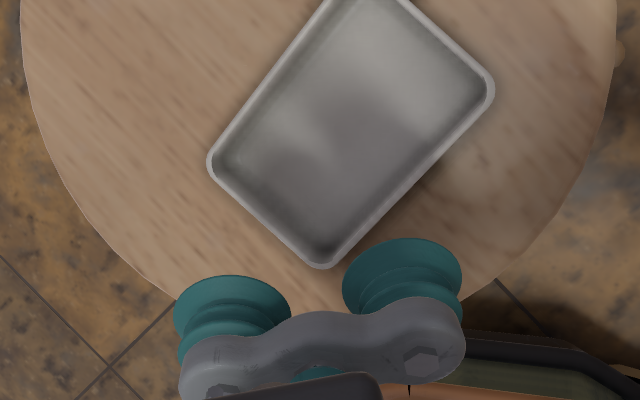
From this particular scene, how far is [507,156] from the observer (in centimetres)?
23.1

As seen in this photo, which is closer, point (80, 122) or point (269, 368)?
point (269, 368)

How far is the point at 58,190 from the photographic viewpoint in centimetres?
64.8

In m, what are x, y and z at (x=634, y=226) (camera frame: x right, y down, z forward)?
(0.291, 0.025, 0.508)

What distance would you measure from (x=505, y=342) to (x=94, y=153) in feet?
1.203

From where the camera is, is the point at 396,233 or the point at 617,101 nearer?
the point at 396,233

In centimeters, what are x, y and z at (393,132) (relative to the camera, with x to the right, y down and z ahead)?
(3.2, -2.9, 23.6)

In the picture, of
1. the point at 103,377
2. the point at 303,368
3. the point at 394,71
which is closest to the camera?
the point at 303,368

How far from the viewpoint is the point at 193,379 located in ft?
0.426

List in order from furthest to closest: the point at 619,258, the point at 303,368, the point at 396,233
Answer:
the point at 619,258, the point at 396,233, the point at 303,368

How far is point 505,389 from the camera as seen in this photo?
0.433 meters

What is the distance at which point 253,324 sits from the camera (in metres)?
0.138

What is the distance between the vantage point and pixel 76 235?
659mm

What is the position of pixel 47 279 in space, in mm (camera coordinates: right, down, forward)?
(-341, 99, 687)

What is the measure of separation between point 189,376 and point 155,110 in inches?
6.60

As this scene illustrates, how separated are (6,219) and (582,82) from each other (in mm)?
676

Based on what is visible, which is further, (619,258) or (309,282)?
(619,258)

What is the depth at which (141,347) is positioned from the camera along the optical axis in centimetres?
68.0

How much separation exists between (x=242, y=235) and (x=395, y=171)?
0.083 m

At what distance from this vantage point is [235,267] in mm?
276

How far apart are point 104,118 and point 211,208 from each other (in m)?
0.069

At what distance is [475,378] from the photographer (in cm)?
44.8
